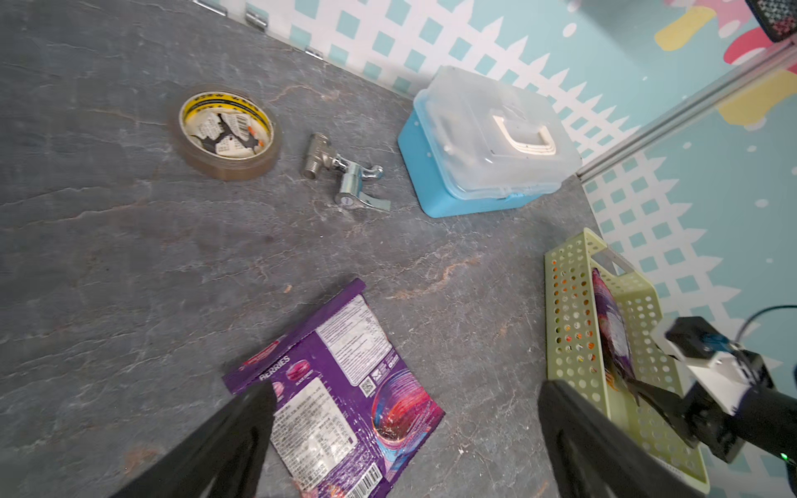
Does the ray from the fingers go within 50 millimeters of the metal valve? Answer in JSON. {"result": false}
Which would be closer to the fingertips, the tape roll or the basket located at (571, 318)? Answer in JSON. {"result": "tape roll"}
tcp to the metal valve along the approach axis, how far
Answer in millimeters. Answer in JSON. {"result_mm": 273}
